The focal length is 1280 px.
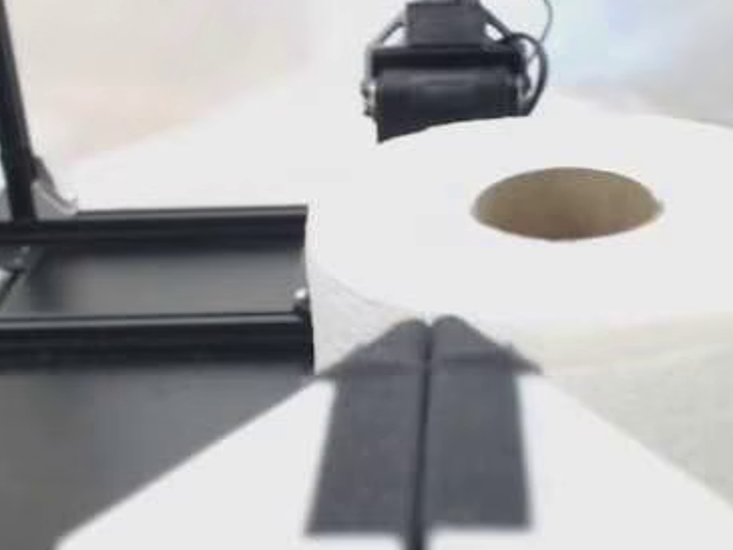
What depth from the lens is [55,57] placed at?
1.061 meters

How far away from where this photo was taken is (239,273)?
0.937m

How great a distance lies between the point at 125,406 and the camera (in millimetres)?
757

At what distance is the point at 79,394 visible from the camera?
772 mm

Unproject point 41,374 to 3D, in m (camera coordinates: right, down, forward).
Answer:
(-0.201, 0.062, 0.797)

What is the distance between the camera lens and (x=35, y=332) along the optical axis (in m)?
0.832

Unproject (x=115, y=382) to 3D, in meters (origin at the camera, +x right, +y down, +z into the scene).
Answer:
(-0.154, 0.066, 0.787)

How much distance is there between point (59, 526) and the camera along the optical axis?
25.42 inches

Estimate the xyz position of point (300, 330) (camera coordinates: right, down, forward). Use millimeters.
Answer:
(-43, 36, 832)

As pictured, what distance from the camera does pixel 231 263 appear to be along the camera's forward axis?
37.67 inches

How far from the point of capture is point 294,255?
3.170ft

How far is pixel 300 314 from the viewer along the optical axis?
0.838 metres
